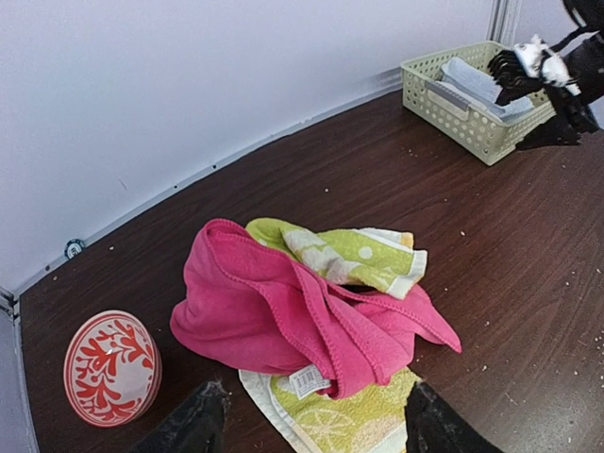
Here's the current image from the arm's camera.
How should I move, left or right, to get my gripper in line with the pink towel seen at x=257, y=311? Return JSON.
=> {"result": "left"}
Tell me the gap between the fingertips and the white label. Report lengths in centimeters. Return JSON.
=> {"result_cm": 15.5}
